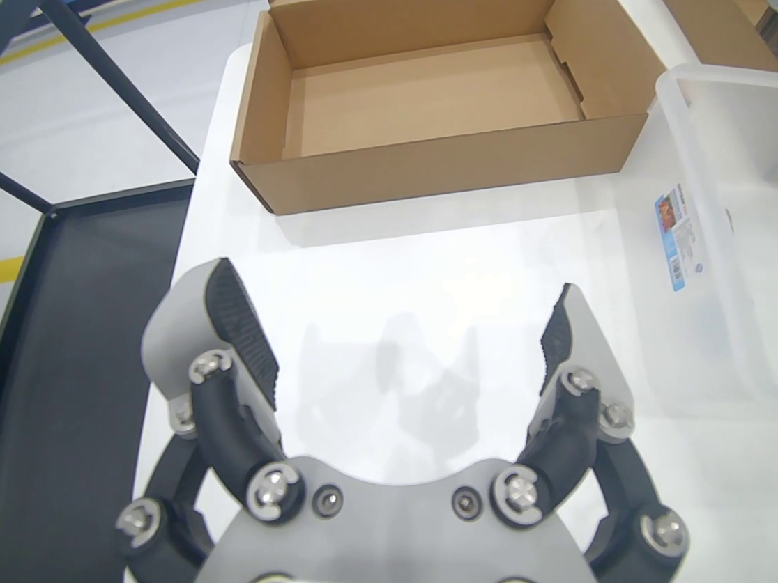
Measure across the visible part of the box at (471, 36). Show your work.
Actual size ~ 31.0 cm
Edge pixels: (250, 65), (627, 16)
Size in pixels = sqrt((627 - 250)**2 + (65 - 16)**2) = 380 px
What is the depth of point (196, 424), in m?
0.076
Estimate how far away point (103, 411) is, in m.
0.406
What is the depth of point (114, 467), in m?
0.374
